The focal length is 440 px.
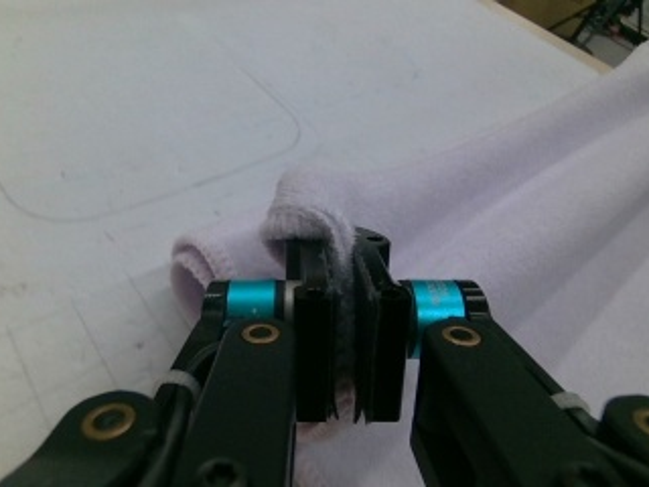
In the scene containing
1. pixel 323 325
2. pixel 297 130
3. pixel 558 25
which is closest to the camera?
pixel 323 325

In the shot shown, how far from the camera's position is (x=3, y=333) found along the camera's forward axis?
4.95 inches

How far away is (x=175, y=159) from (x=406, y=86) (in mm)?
175

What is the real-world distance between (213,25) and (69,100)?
12.4 cm

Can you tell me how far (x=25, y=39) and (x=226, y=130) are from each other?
0.124m

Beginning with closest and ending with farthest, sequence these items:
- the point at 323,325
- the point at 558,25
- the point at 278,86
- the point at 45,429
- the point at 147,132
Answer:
the point at 323,325 → the point at 45,429 → the point at 147,132 → the point at 278,86 → the point at 558,25

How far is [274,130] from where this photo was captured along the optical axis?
0.228 meters

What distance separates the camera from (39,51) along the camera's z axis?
21.9cm

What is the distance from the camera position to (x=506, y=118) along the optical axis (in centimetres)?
30.7

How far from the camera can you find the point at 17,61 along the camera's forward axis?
20.9 cm

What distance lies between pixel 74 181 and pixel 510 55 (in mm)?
369

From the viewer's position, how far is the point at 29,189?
0.530ft

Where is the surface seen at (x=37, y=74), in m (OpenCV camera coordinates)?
(-0.144, -0.085, 0.207)

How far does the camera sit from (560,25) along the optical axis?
95.44 inches

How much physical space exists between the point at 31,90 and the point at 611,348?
285 mm

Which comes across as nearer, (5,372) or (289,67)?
(5,372)

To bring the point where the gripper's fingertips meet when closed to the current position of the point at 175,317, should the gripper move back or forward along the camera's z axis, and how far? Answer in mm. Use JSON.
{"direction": "forward", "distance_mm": 32}

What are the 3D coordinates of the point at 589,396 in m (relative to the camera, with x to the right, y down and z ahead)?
(0.099, 0.058, 0.173)

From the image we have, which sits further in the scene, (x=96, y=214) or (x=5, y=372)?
(x=96, y=214)

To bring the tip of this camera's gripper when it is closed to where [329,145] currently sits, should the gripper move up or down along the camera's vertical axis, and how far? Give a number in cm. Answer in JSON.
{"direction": "up", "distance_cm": 5.8}

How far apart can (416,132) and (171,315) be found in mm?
182

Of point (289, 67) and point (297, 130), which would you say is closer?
point (297, 130)

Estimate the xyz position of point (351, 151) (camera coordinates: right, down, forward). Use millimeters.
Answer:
(14, -49, 234)

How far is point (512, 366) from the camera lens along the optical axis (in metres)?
0.066

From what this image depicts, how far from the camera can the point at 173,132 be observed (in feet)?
0.674

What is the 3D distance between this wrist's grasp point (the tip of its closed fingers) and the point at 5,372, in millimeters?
99

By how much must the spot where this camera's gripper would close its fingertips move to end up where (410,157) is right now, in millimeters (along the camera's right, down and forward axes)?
(45, -53, 132)
